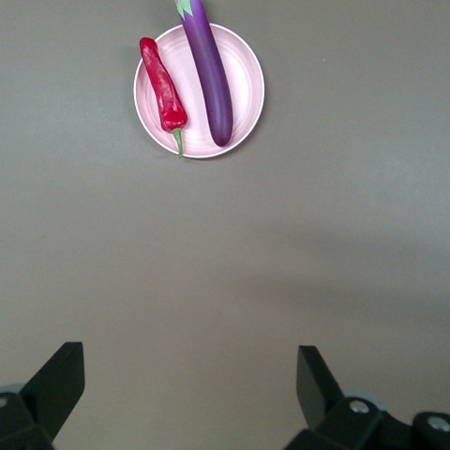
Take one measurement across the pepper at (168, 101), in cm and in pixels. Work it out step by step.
Actual span ≈ 16.6 cm
Opposite edges: (151, 38), (183, 152)
Span in pixels = sqrt((183 - 151)^2 + (152 - 38)^2) = 118 px
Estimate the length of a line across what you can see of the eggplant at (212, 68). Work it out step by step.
Actual span ≈ 3.8 cm
Opposite edges: (198, 73), (223, 66)
Span in pixels = sqrt((223 - 198)^2 + (73 - 66)^2) = 26 px
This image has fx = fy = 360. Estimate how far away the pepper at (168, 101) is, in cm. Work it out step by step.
Distance = focal length * actual span / span in pixels = 360 * 16.6 / 118 = 50.6 cm
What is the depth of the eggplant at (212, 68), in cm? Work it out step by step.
Distance = focal length * actual span / span in pixels = 360 * 3.8 / 26 = 52.6 cm
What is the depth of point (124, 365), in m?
0.64
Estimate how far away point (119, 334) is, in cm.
63.4
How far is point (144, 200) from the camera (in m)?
0.60
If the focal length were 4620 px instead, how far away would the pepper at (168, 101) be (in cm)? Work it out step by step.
Distance = focal length * actual span / span in pixels = 4620 * 16.6 / 118 = 649.9 cm
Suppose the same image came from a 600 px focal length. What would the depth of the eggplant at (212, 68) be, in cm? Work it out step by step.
Distance = focal length * actual span / span in pixels = 600 * 3.8 / 26 = 87.7 cm
